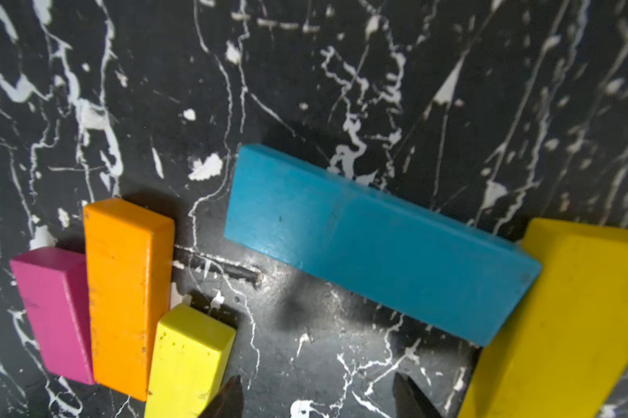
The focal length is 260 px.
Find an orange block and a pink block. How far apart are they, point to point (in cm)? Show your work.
Orange block: pixel (126, 293), depth ≈ 10.6 cm
Pink block: pixel (56, 314), depth ≈ 11.8 cm
Offset in the image plane ≈ 4.3 cm
Depth offset = 11.8 − 10.6 = 1.2 cm
Total distance = √(offset in the image plane² + depth offset²) = √(4.3² + 1.2²) = 4.5 cm
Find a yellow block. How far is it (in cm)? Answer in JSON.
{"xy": [566, 338], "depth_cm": 7.4}
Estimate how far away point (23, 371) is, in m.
0.164
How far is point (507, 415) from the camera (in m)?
0.085
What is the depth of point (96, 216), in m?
0.096
